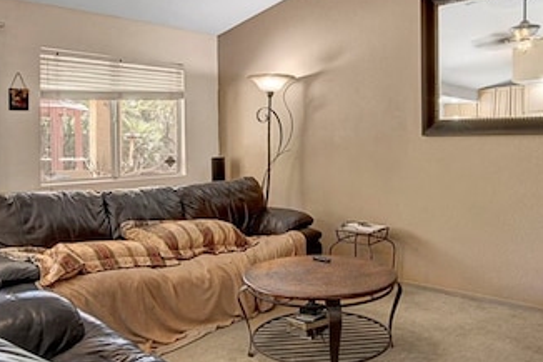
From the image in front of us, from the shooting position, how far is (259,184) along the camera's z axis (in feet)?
14.9

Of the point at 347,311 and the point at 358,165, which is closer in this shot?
the point at 347,311

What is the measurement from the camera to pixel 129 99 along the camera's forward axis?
15.6 feet

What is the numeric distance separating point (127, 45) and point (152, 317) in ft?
8.83

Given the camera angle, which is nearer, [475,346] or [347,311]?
[475,346]

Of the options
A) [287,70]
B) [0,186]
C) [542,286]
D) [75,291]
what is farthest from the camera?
[287,70]

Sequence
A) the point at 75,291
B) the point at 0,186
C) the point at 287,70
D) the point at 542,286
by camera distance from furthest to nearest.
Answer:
the point at 287,70, the point at 0,186, the point at 542,286, the point at 75,291

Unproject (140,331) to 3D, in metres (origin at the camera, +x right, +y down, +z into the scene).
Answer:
(-0.72, 0.83, 2.96)

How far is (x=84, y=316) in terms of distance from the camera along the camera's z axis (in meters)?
2.24

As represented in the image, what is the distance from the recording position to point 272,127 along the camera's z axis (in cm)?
486

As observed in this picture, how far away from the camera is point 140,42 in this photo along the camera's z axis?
4.75 meters

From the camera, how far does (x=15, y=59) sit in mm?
4007

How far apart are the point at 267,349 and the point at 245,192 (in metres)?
1.58

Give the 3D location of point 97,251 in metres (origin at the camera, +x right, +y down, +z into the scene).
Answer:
(-0.99, 0.39, 3.05)

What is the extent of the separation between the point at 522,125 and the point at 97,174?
138 inches

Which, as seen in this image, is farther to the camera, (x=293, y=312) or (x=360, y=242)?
(x=360, y=242)

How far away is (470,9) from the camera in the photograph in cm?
354

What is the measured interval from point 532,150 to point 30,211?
3.28 metres

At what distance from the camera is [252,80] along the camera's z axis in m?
4.80

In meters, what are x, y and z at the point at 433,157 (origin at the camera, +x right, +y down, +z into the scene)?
(1.25, -0.18, 3.78)

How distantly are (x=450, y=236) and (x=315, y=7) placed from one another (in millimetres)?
2284

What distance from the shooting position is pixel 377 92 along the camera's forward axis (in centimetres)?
406

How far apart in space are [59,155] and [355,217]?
2524 millimetres
